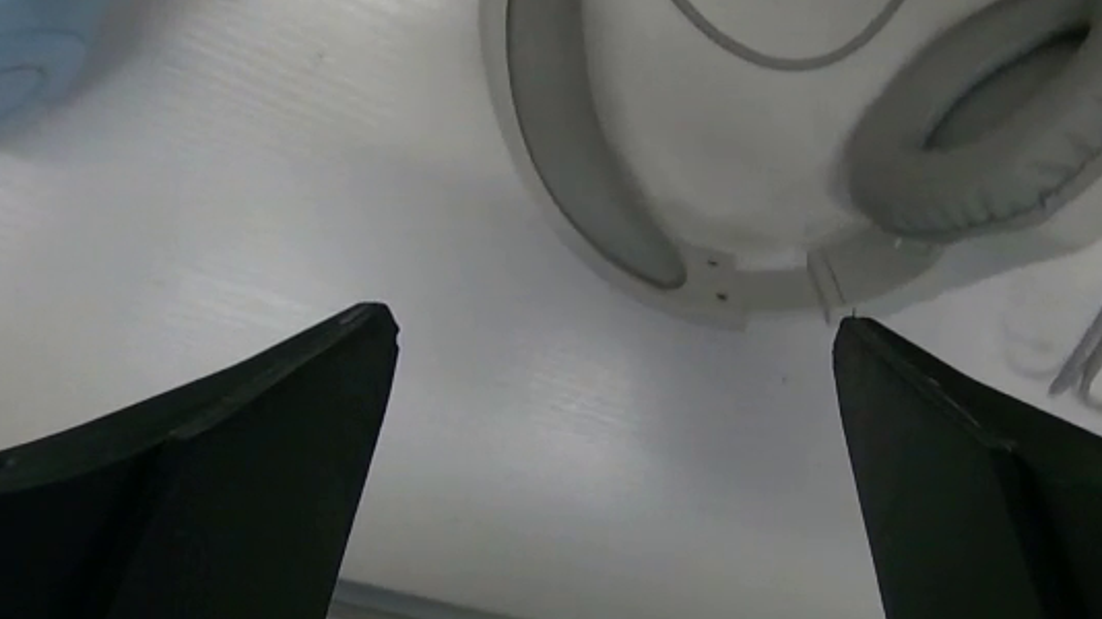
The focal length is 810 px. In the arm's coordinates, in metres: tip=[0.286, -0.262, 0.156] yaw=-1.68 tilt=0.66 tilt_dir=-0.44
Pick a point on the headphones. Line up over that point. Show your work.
Headphones: at (1047, 114)
Going straight down, the gripper lands at: (540, 205)
Gap right in the image ~ 0.132 m
Gap up in the image ~ 0.031 m
Image right, in the arm's axes = (cos(yaw), sin(yaw)) = (cos(-1.68), sin(-1.68)) = (-0.109, -0.994)
Image up, in the arm's axes = (-sin(yaw), cos(yaw)) = (0.994, -0.109)
Move = gap right * image right + gap up * image up = 0.132 * (-0.109, -0.994) + 0.031 * (0.994, -0.109) = (0.016, -0.135) m
New position = tip + move = (0.286, -0.262) + (0.016, -0.135) = (0.302, -0.397) m
Distance to move = sqrt(0.016**2 + (-0.135)**2) = 0.136 m
Already lined up (within 0.02 m)? 0.136 >= 0.02, so no
